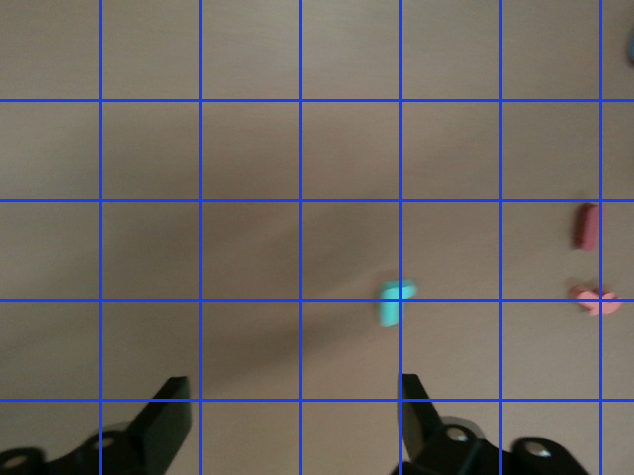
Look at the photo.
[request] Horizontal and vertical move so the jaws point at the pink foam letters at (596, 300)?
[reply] right by 18.5 cm, up by 1.8 cm
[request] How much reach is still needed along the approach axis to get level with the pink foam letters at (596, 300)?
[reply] 7.8 cm
